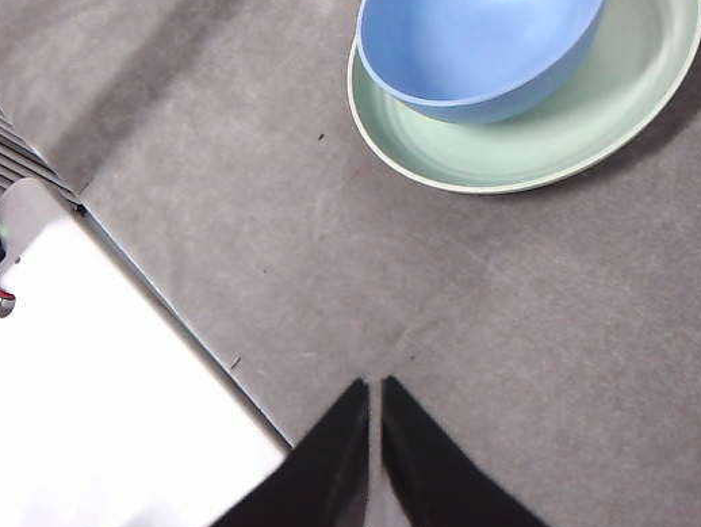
### Not the pixel distance, the real one: how far is the surface at (172, 4) from the surface at (23, 373) in cm?
32.6 centimetres.

### Not the pixel distance, the real one: how far is the surface at (302, 50) from the surface at (206, 434) in cm?
27.4 centimetres.

### Not the pixel distance, the real one: how far is the surface at (6, 4) from the surface at (142, 352) in cm?
48.7 centimetres.

### Which of the surface at (206, 434) and the surface at (172, 4) is at the greater distance from the camera?
The surface at (172, 4).

### What's the depth of the surface at (142, 352) in this frame in cm?
41.1 centimetres.

